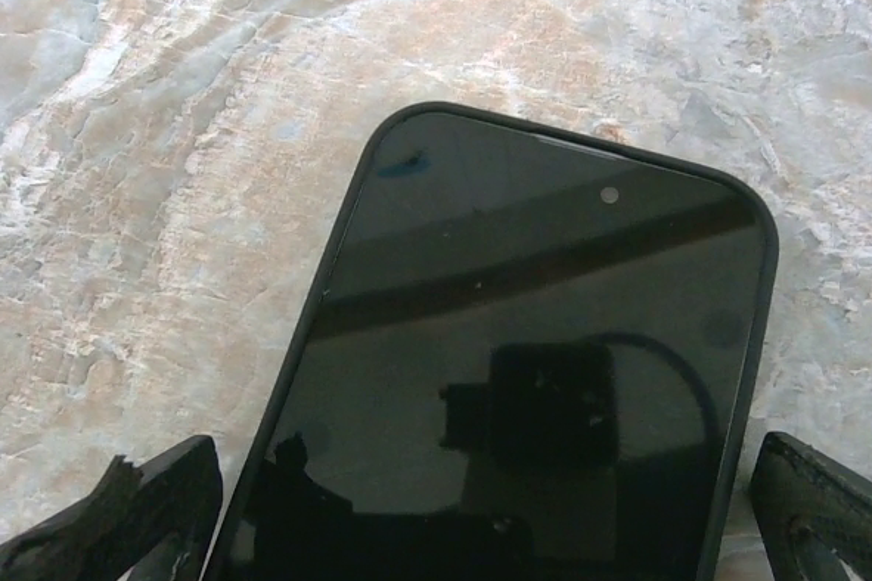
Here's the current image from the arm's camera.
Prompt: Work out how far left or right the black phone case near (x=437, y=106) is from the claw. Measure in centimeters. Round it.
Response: left: 1

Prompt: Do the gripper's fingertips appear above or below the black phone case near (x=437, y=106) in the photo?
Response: below

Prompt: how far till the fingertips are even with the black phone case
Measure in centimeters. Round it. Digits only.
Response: 5

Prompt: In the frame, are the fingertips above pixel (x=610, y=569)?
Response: yes

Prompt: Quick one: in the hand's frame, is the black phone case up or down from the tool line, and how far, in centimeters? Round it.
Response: up: 5

